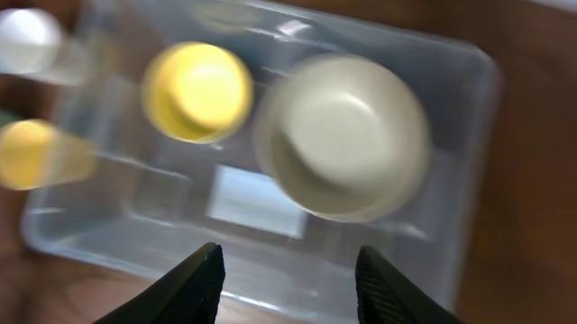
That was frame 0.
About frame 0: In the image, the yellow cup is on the left.
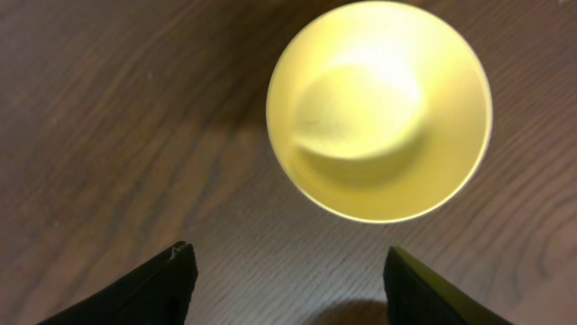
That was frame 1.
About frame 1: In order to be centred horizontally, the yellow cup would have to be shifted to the left.
